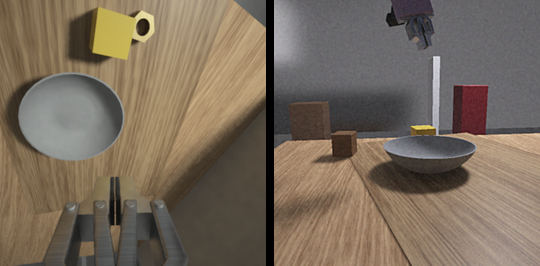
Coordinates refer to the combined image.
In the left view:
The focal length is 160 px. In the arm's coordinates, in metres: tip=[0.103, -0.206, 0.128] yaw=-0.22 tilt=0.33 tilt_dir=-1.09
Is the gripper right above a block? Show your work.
Block: at (111, 33)
Spot straight below the gripper: (87, 84)
Offset right in the picture ≈ 0.039 m
Offset up in the picture ≈ 0.081 m
Picture right, in the arm's axes = (cos(yaw), sin(yaw)) = (cos(-0.22), sin(-0.22)) = (0.976, -0.218)
Picture up, in the arm's axes = (-sin(yaw), cos(yaw)) = (0.218, 0.976)
Move = offset right * picture right + offset up * picture up = 0.039 * (0.976, -0.218) + 0.081 * (0.218, 0.976) = (0.056, 0.071) m
New position = tip + move = (0.103, -0.206) + (0.056, 0.071) = (0.159, -0.135) m
Distance to move = sqrt(0.056^2 + 0.071^2) = 0.090 m
Lined up (within 0.02 m)? 0.090 >= 0.02, so no
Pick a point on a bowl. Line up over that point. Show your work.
Bowl: at (71, 116)
Spot straight below the gripper: (87, 84)
Offset right in the picture ≈ -0.039 m
Offset up in the picture ≈ -0.070 m
Picture right, in the arm's axes = (cos(yaw), sin(yaw)) = (cos(-0.22), sin(-0.22)) = (0.976, -0.218)
Picture up, in the arm's axes = (-sin(yaw), cos(yaw)) = (0.218, 0.976)
Move = offset right * picture right + offset up * picture up = -0.039 * (0.976, -0.218) + (-0.070) * (0.218, 0.976) = (-0.053, -0.060) m
New position = tip + move = (0.103, -0.206) + (-0.053, -0.060) = (0.050, -0.266) m
Distance to move = sqrt((-0.053)^2 + (-0.060)^2) = 0.080 m
Lined up before the move (within 0.02 m)? 0.080 >= 0.02, so no
